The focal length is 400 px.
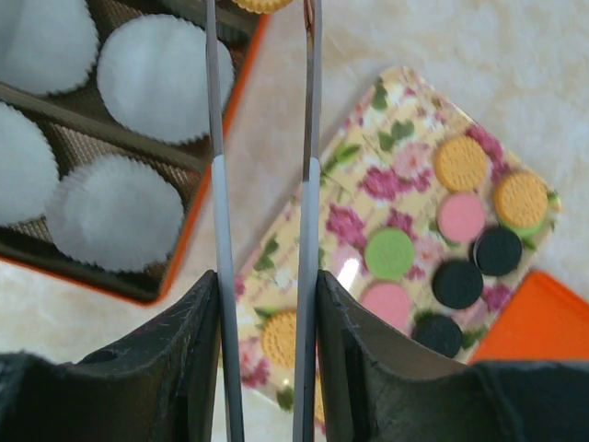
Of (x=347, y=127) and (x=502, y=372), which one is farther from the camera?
(x=347, y=127)

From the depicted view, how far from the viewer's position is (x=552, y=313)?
1.277 feet

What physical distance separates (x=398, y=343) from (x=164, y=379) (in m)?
0.047

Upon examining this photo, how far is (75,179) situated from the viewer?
288 mm

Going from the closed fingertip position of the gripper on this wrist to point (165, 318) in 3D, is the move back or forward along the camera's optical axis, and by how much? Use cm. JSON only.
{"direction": "back", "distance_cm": 5.3}

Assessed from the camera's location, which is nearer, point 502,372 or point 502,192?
point 502,372

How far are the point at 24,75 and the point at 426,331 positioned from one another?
387mm

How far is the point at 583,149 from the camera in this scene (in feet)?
1.273

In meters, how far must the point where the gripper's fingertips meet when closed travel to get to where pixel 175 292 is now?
0.201

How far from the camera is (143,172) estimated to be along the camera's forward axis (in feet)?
0.984

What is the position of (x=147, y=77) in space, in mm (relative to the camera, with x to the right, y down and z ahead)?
(-115, -112, 307)

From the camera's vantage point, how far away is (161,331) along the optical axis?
8.7 centimetres

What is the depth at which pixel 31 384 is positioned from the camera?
34 mm

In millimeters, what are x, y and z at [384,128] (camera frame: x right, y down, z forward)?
(78, -80, 349)

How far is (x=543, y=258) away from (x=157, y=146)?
0.364 m

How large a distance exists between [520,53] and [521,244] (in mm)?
176

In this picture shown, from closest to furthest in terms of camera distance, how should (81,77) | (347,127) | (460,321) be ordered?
(81,77), (347,127), (460,321)

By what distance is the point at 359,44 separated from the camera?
0.344 meters

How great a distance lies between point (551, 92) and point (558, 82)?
12mm

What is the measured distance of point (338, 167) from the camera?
343 mm

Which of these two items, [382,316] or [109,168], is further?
[382,316]

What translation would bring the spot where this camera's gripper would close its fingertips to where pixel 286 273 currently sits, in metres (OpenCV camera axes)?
(0.002, 0.024, 0.191)

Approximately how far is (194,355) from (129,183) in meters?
0.251

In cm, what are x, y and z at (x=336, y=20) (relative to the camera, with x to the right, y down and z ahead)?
(3.6, -17.0, 34.0)

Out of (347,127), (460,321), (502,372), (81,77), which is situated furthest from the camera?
(460,321)

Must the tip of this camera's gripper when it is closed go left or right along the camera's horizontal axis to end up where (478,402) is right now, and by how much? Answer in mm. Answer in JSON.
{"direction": "right", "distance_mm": 25}

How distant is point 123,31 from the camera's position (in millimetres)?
292
